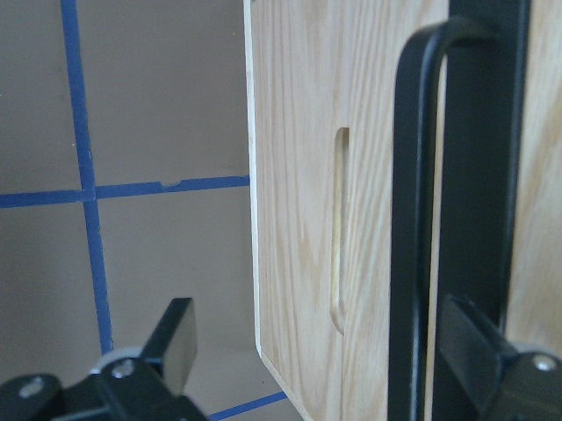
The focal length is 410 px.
planar gripper move to the handle @ (x=424, y=52): 3.0 cm right; 9.1 cm up.
the handle @ (x=424, y=52) distance from viewpoint: 12.3 cm.
